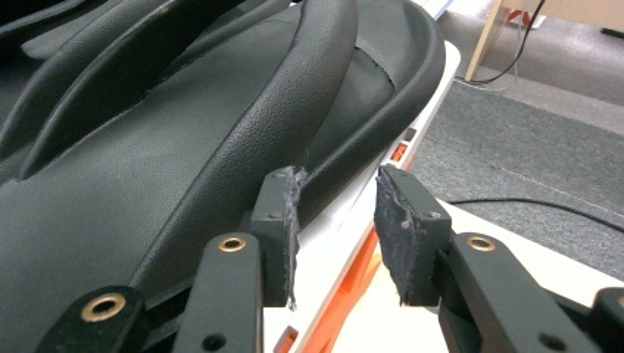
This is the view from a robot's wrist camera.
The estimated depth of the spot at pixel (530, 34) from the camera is 1.61 m.
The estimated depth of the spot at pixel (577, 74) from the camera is 1.41 m.
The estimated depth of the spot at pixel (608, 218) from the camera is 0.99 m.
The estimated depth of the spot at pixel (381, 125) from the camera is 0.15 m.
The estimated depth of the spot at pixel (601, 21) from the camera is 1.29 m.
